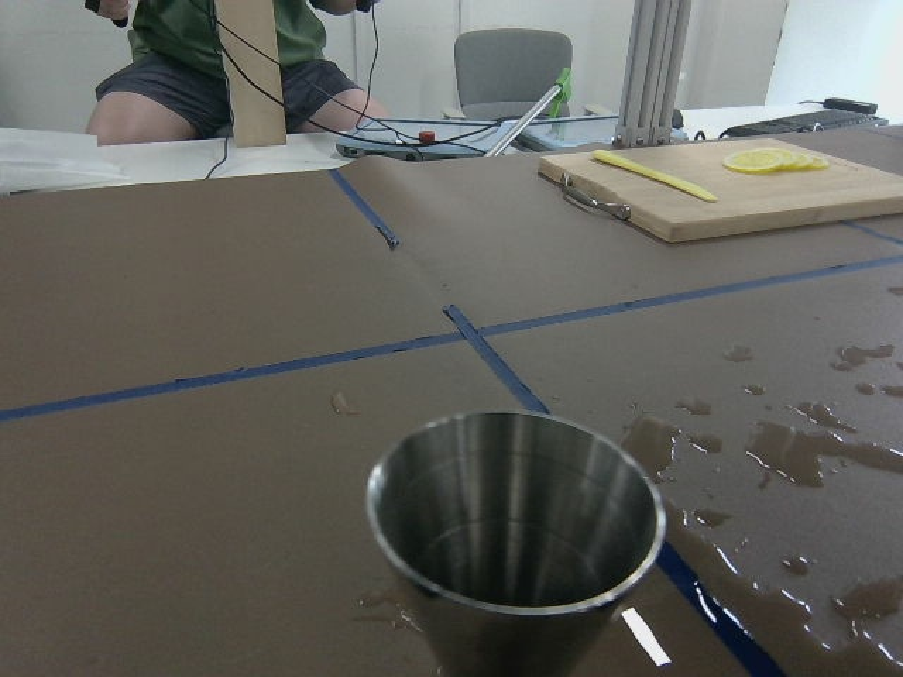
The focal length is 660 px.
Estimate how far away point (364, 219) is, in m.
0.58
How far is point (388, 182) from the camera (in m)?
0.68
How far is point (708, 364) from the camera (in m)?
0.37
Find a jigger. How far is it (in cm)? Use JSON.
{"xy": [518, 525], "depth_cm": 14.9}
